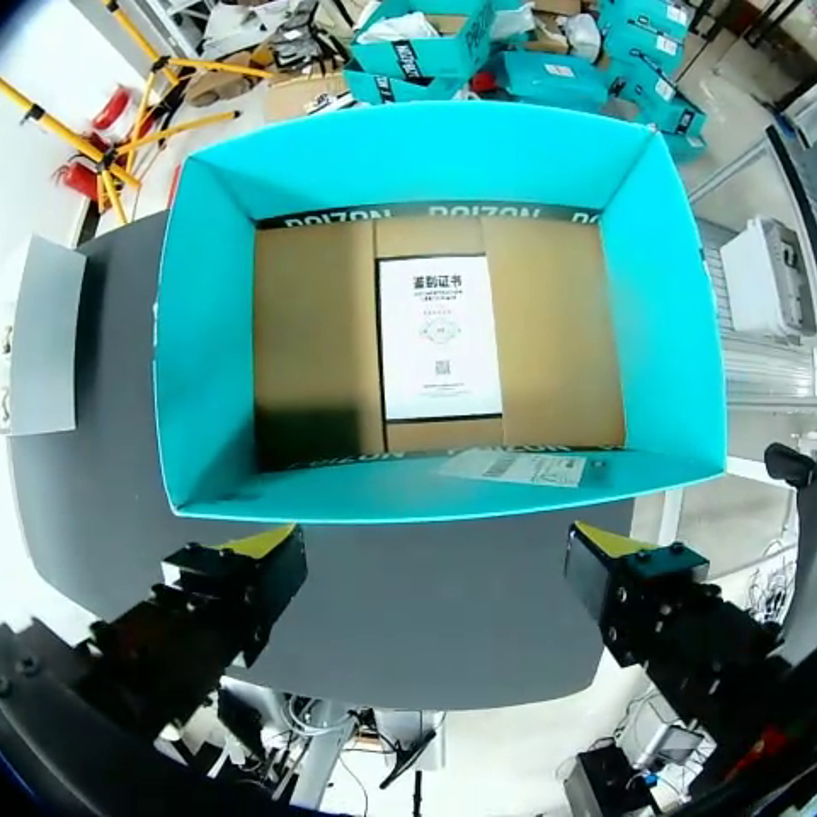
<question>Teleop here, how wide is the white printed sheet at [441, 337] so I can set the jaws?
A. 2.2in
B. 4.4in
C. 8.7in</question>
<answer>B. 4.4in</answer>
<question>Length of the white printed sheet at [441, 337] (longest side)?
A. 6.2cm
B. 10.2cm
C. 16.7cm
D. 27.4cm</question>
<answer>C. 16.7cm</answer>
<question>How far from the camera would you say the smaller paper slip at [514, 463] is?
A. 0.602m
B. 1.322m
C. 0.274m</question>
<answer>C. 0.274m</answer>
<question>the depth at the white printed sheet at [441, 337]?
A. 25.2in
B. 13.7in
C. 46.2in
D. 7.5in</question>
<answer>B. 13.7in</answer>
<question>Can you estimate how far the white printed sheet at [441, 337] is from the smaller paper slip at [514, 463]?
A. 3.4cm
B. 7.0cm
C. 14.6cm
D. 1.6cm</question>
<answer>C. 14.6cm</answer>
